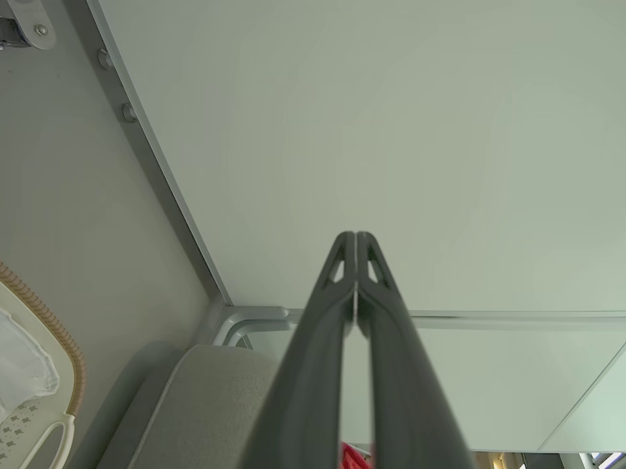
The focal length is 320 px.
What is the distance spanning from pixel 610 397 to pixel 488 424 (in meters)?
0.444

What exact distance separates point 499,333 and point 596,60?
71.5cm

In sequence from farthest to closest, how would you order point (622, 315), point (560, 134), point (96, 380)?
point (622, 315), point (96, 380), point (560, 134)

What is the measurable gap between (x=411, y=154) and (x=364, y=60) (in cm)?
18.2

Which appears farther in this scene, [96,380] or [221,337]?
[221,337]

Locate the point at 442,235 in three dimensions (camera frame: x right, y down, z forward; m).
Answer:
(0.285, 0.001, 0.674)

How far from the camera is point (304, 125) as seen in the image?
56.9 centimetres

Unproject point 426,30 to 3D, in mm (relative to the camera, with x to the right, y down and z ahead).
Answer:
(165, -300, 435)

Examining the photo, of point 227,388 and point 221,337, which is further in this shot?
point 221,337

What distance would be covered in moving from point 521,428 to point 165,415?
133.7 cm

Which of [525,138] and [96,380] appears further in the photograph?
[96,380]

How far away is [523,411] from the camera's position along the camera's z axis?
1.105 m

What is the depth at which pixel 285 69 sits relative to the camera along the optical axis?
51.3cm

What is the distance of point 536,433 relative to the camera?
1.202 meters

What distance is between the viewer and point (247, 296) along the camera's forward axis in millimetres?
930

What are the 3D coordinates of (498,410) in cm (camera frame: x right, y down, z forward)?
(69.0, 65.7, 112.2)

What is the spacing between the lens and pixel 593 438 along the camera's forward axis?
117.6 cm

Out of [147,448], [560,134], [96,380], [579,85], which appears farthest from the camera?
[96,380]

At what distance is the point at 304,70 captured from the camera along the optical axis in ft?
1.667

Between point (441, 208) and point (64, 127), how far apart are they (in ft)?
2.261

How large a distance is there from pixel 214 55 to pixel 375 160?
32.4cm

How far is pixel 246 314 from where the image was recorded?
0.959 meters

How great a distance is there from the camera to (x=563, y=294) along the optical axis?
726 mm
